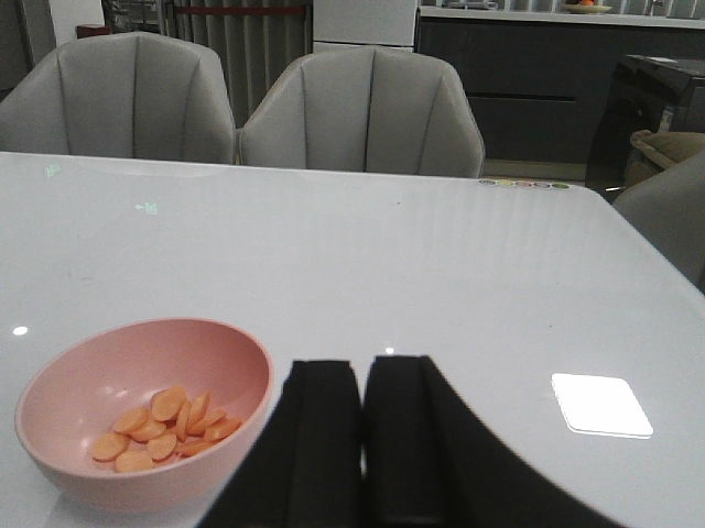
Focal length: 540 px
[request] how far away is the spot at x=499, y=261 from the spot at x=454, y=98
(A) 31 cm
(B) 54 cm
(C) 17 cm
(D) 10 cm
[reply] (B) 54 cm
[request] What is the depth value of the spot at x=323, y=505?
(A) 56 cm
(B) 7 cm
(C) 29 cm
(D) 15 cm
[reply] (B) 7 cm
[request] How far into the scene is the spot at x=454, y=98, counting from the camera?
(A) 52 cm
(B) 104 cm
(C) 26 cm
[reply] (B) 104 cm
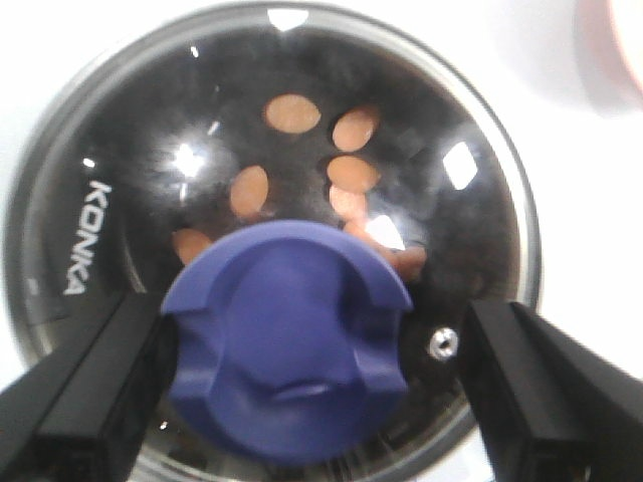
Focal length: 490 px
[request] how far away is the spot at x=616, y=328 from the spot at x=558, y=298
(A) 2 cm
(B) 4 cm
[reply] (B) 4 cm
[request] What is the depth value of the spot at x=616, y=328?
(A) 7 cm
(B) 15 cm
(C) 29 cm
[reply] (C) 29 cm
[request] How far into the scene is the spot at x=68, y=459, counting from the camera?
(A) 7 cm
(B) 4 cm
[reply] (A) 7 cm
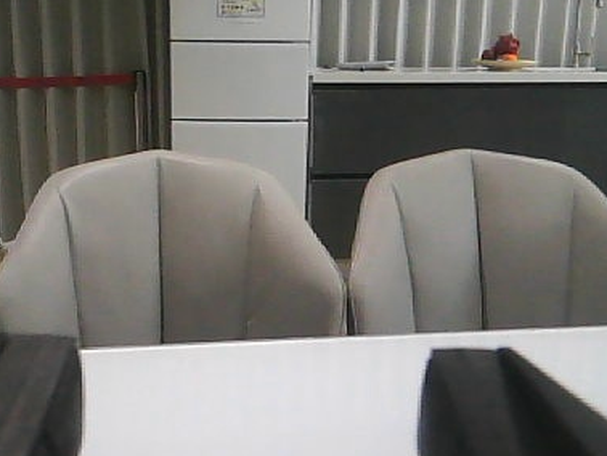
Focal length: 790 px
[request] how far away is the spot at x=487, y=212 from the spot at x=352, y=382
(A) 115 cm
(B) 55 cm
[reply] (B) 55 cm
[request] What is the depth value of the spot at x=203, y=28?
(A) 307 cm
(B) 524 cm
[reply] (A) 307 cm
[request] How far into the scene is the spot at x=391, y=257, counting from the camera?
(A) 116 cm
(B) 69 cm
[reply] (A) 116 cm
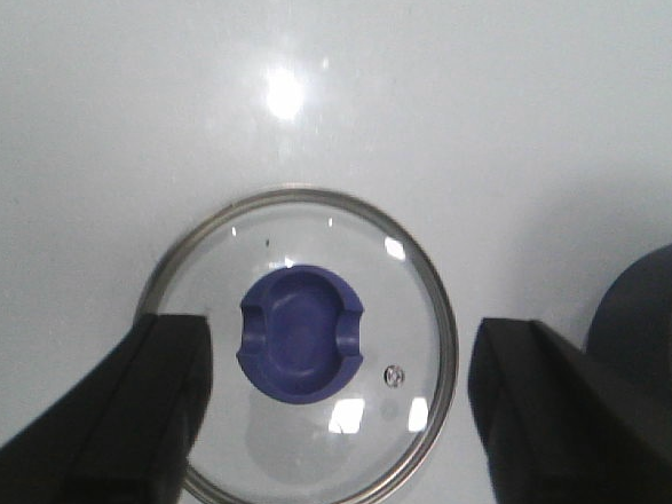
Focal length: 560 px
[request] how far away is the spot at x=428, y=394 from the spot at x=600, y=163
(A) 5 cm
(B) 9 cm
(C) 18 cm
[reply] (C) 18 cm
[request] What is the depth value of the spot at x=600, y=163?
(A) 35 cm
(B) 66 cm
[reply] (A) 35 cm
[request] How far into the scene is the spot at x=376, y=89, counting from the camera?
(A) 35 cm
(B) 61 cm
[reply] (A) 35 cm
